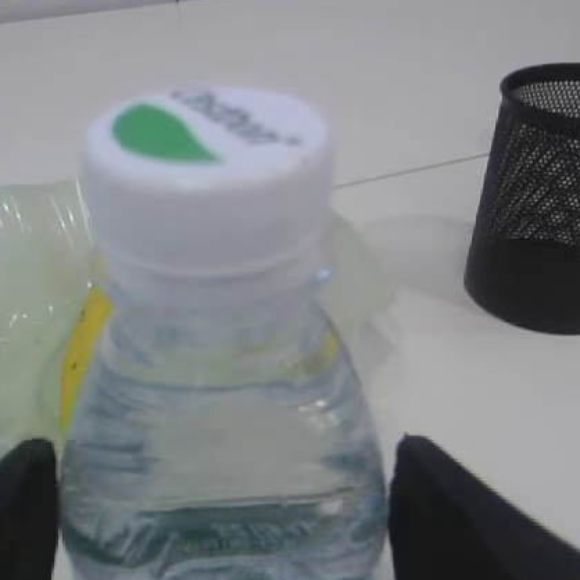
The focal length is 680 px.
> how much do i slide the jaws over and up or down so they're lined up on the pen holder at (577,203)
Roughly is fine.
The offset is 15 cm right and 1 cm up.
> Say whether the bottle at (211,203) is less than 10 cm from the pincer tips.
yep
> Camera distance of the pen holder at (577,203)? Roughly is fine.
The pen holder at (577,203) sits about 29 cm away.
